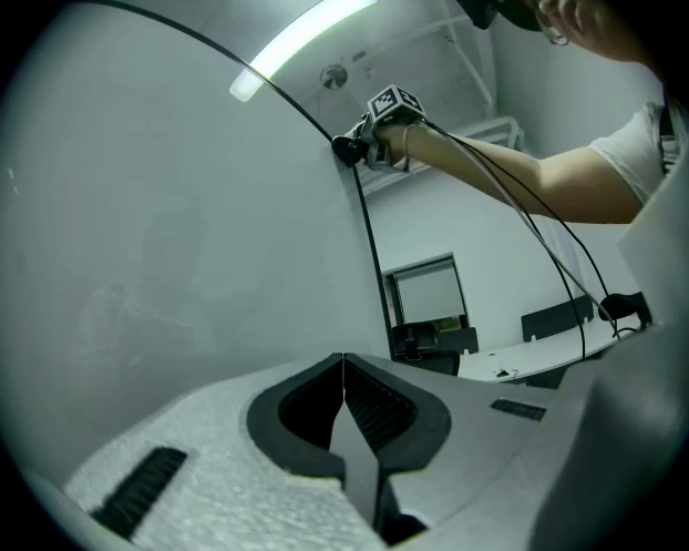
[request] Tell which is farther away: the surface at (441, 254) or the surface at (268, 192).
[reply] surface at (441, 254)
[request] Depth estimate for the surface at (199, 298), please. Measure in millimetres.
[reply] 85
[request] Say the depth of the surface at (273, 167). Measure in millimetres.
[reply] 162
[request] dist the surface at (220, 170) to the surface at (411, 201), in millimetres?
[reply] 2180
